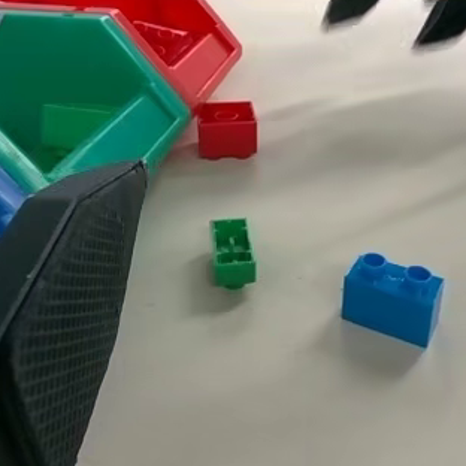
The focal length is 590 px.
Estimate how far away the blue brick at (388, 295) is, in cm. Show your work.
Actual span ≈ 3.5 cm
Opposite edges: (343, 280), (438, 312)
Span in the image = √((438 - 343)² + (312 - 280)²) = 100 px
Distance = focal length × actual span / span in the image = 590 × 3.5 / 100 = 20.6 cm
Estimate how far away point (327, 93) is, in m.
0.423
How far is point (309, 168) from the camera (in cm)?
32.2
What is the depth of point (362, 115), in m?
0.387
